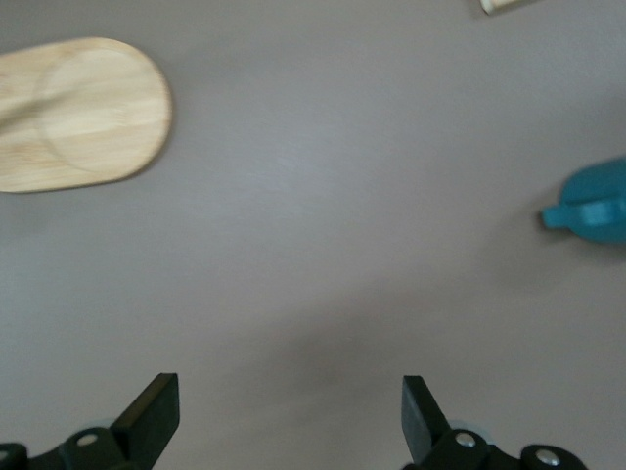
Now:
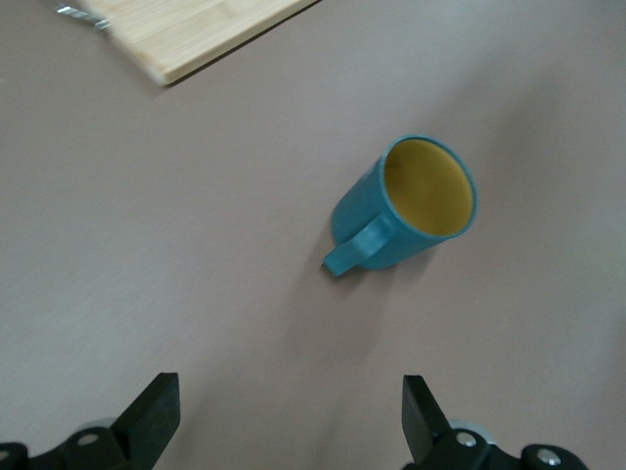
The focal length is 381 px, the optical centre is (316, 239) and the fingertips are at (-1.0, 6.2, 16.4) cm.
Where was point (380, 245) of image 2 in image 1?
[603, 221]
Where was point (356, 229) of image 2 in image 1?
[585, 199]
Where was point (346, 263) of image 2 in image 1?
[562, 222]
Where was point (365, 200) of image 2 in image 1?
[612, 178]
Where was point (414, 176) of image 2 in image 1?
out of view
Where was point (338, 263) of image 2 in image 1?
[556, 219]
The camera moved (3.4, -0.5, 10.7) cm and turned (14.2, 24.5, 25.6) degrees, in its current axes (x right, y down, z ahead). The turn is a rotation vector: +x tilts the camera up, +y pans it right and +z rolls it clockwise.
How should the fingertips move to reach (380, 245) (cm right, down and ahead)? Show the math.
Same point in image 1: (603, 221)
Lens distortion: small, but the parallax is too slight for a reliable depth
Depth ~ 25.8 cm
Right of the camera = (x - centre x) * depth / focal length = (380 - 316) * 25.8 / 381 = 4.3 cm
Down from the camera = (y - centre y) * depth / focal length = (245 - 239) * 25.8 / 381 = 0.4 cm
From the fingertips = (right, down, depth) - fingertips = (4.3, 0.4, 25.8) - (-1.0, 6.2, 16.4) = (5.3, -5.8, 9.4) cm
Between the fingers? no
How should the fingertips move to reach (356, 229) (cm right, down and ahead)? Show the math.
Same point in image 1: (585, 199)
Lens distortion: small, but the parallax is too slight for a reliable depth
Depth ~ 28.9 cm
Right of the camera = (x - centre x) * depth / focal length = (356 - 316) * 28.9 / 381 = 3.0 cm
Down from the camera = (y - centre y) * depth / focal length = (229 - 239) * 28.9 / 381 = -0.8 cm
From the fingertips = (right, down, depth) - fingertips = (3.0, -0.8, 28.9) - (-1.0, 6.2, 16.4) = (4.0, -7.0, 12.5) cm
Between the fingers? no
